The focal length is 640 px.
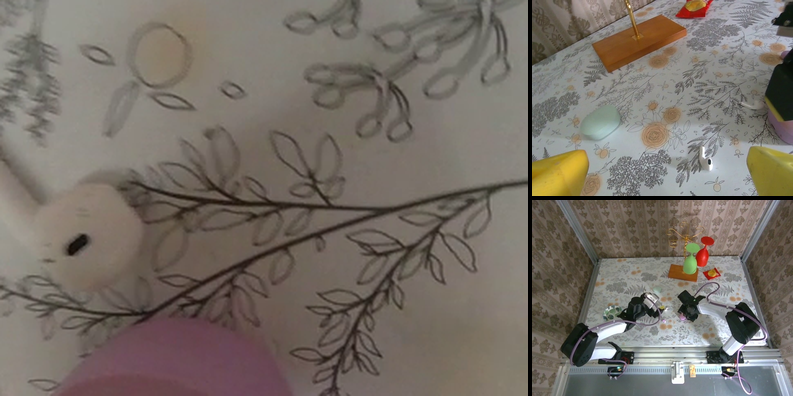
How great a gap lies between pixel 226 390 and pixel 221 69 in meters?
0.045

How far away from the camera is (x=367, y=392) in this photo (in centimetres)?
10.2

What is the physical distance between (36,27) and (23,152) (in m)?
0.020

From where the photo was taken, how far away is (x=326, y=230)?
9.6cm

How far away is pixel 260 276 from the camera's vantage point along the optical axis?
0.100 m

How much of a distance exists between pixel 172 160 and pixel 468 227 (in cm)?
4.4

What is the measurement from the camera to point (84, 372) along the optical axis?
8.8 cm

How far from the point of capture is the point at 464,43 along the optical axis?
87 mm

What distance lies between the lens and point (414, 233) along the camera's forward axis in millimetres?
94

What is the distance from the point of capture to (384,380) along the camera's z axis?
0.101 meters

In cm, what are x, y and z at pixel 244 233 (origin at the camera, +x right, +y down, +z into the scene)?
(-0.3, 0.6, 9.8)

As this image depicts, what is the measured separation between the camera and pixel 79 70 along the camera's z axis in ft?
0.314

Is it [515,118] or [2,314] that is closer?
[515,118]

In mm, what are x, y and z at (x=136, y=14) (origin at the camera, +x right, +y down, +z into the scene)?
(-18, -26, 93)

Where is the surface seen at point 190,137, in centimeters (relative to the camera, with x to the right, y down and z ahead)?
(-1.1, -0.9, 9.6)

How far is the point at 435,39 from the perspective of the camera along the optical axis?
0.287ft

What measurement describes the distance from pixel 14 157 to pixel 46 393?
4.4cm

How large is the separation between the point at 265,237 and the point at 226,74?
2.5cm
